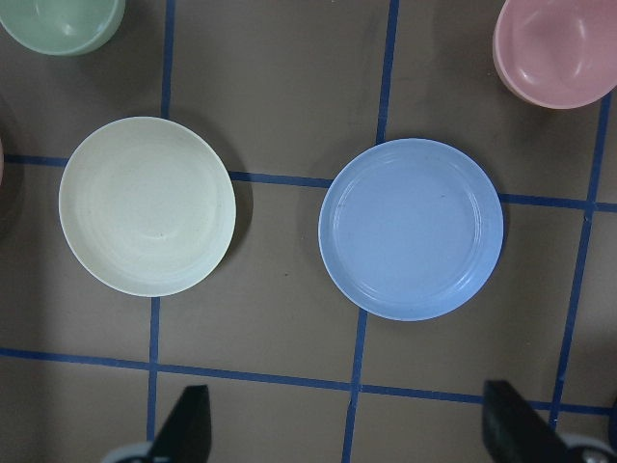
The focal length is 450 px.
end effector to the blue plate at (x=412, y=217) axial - 353mm
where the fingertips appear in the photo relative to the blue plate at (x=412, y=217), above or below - below
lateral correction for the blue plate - right
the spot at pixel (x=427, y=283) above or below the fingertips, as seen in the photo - above
